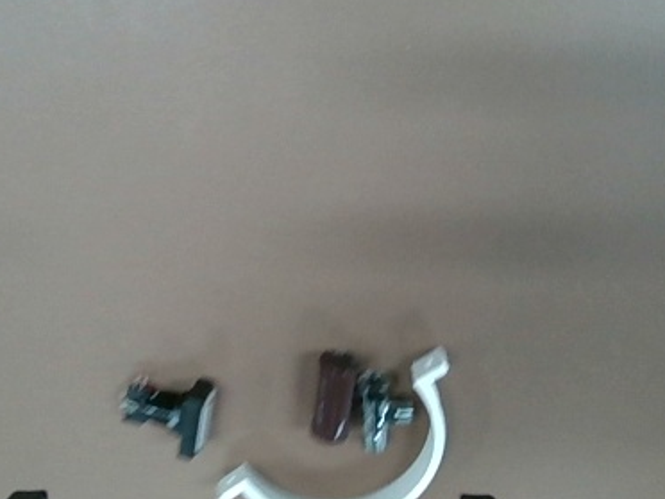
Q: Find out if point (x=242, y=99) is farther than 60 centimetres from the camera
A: No
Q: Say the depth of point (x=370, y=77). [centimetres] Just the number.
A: 43.6
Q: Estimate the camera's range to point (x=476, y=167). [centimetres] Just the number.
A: 45.9
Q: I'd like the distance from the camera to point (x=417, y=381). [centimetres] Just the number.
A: 48.9
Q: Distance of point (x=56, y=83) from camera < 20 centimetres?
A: No
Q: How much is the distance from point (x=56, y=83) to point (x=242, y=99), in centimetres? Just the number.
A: 11.6
